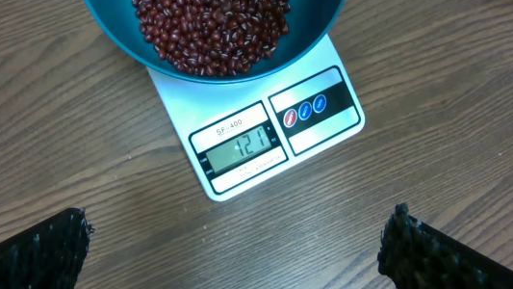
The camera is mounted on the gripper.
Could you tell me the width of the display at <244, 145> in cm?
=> About 2.0 cm
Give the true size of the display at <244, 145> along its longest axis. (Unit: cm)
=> About 5.2 cm
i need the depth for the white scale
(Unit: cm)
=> About 26.0 cm
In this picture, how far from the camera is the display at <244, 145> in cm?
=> About 26.0 cm
